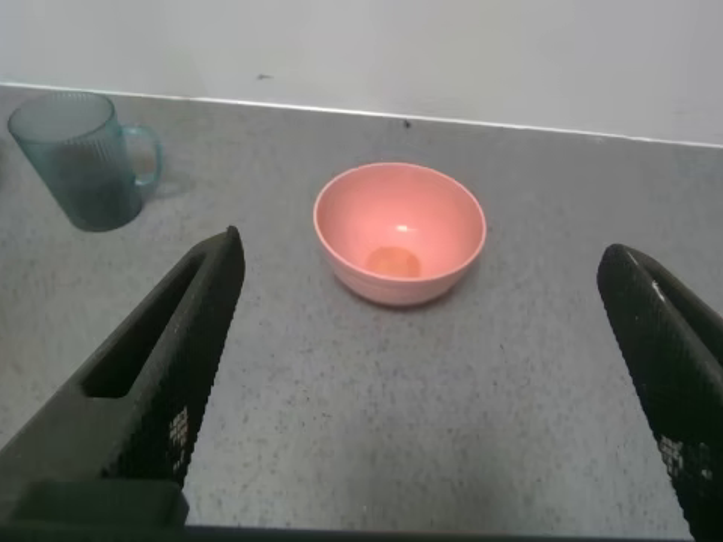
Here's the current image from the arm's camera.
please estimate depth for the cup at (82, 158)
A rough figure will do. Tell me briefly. Around 43 cm.
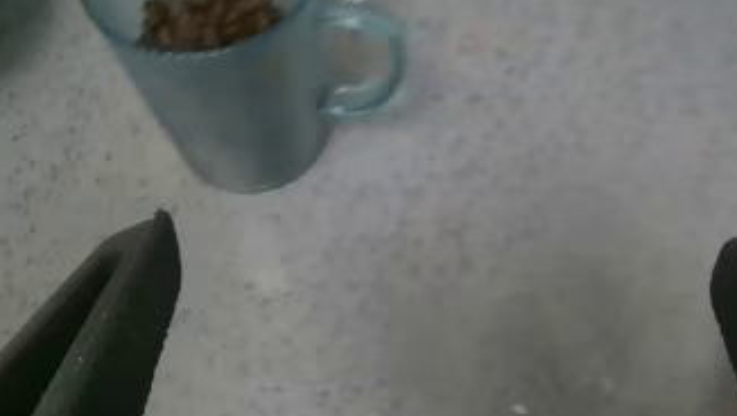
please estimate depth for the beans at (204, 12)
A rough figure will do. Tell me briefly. Around 31 cm.
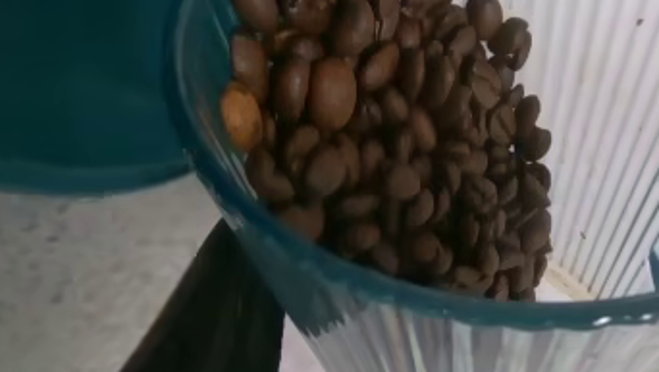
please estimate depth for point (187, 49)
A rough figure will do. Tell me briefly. Around 9 cm.
